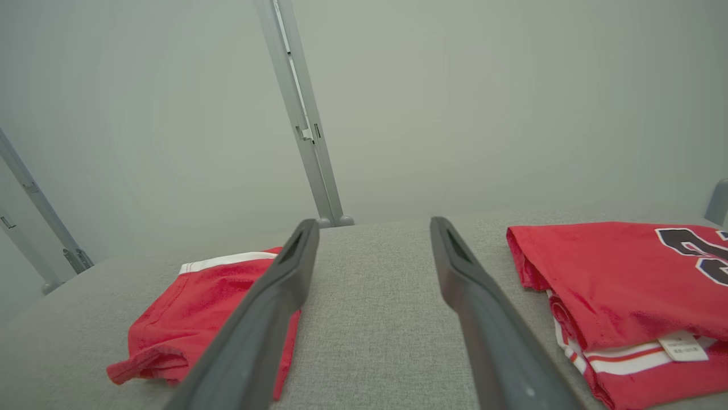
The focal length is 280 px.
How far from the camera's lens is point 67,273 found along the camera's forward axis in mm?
1031

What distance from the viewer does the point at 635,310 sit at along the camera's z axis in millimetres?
196

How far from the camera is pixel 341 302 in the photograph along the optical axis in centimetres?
30.7

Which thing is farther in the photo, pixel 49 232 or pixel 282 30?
pixel 49 232

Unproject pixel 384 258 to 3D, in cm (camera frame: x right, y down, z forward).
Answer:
(2.6, 7.0, 36.6)

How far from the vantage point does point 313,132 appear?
0.710 metres

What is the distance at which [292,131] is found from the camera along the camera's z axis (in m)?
0.717

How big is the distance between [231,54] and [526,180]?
0.770 meters

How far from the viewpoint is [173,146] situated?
2.577 ft

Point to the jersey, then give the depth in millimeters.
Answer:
(613, 273), 245 millimeters

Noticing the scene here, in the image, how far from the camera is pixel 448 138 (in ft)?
2.174

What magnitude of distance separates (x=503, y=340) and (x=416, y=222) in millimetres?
407

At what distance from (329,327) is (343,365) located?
4.4cm

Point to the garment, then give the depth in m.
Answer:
(188,307), 0.283 m

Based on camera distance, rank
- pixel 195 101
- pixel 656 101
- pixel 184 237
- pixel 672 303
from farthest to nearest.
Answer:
pixel 184 237 → pixel 195 101 → pixel 656 101 → pixel 672 303

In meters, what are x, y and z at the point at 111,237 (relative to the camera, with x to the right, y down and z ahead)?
(-0.911, 0.116, 0.982)

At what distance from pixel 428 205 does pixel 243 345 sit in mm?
712

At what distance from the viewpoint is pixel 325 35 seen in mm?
609

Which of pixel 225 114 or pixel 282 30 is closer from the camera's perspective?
pixel 282 30
